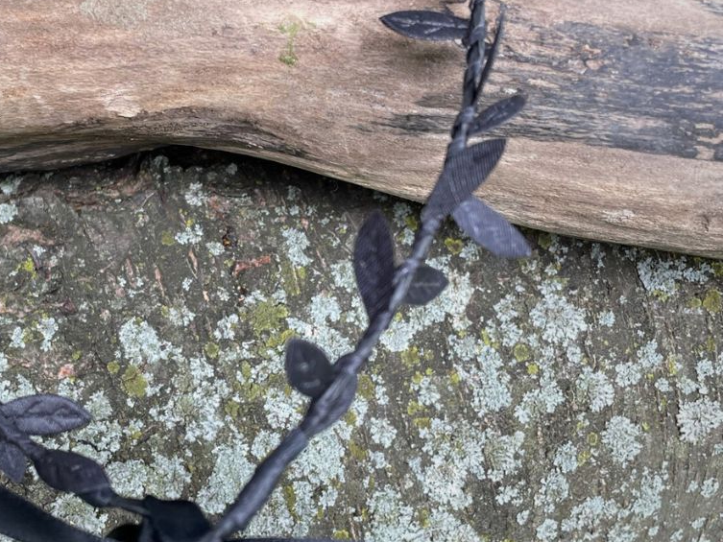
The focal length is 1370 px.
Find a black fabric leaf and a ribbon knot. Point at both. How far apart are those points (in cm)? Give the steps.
Black fabric leaf: at (373, 264), depth ≈ 33.7 cm
Ribbon knot: at (165, 536), depth ≈ 33.0 cm
Gap across the image ≈ 8.3 cm
Depth gap = 33.7 - 33.0 = 0.7 cm
Total distance = sqrt(gap across the image^2 + depth gap^2) = sqrt(8.3^2 + 0.7^2) = 8.3 cm
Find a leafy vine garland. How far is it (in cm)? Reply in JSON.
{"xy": [326, 387], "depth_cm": 32.8}
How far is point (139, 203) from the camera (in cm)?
44.7
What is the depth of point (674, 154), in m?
0.401
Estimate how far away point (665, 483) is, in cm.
44.8
